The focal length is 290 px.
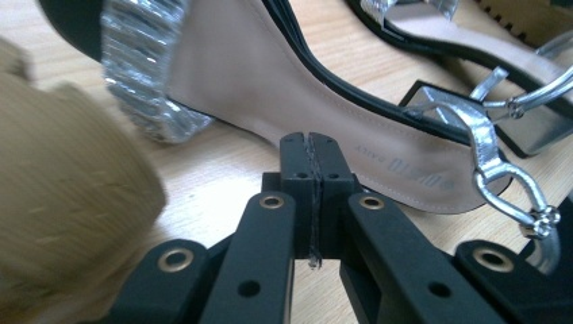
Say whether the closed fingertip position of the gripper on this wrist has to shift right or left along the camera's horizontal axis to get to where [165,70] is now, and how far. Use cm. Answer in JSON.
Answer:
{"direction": "left", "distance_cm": 5.3}

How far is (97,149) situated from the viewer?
7.3 cm

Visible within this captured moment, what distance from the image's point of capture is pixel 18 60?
6.9 centimetres

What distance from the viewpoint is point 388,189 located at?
160 millimetres

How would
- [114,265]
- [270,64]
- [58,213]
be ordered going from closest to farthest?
[58,213] → [114,265] → [270,64]

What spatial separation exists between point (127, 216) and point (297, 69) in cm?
9.4

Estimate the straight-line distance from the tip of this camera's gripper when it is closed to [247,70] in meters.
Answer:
0.058

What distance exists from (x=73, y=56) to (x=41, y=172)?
15.2cm

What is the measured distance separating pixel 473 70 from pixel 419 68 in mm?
69

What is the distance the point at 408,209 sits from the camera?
18.1cm

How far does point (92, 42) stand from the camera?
13.1 cm

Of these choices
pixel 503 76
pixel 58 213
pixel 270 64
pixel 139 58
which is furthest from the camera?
pixel 503 76

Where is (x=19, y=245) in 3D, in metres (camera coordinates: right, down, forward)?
(-0.059, 0.019, 0.065)

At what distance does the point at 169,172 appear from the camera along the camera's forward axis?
15.5 cm

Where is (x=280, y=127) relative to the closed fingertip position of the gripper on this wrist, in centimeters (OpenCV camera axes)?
(-0.8, -1.4, 5.4)

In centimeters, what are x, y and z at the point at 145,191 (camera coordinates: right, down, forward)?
(-4.2, 0.9, 8.8)

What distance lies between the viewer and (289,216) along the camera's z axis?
0.070m

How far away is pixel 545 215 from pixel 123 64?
0.570 ft

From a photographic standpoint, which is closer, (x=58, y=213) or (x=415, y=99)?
(x=58, y=213)

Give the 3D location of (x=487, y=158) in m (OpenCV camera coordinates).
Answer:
(0.077, -0.001, 0.112)

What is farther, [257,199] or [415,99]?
[415,99]

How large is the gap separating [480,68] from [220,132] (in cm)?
27.7

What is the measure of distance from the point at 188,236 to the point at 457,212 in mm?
141

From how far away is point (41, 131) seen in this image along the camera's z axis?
65 millimetres

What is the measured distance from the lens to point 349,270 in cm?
7.9

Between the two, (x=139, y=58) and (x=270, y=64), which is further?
(x=270, y=64)

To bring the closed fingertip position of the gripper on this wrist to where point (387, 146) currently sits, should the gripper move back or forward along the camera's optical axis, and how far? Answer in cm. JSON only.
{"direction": "forward", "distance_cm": 3.5}
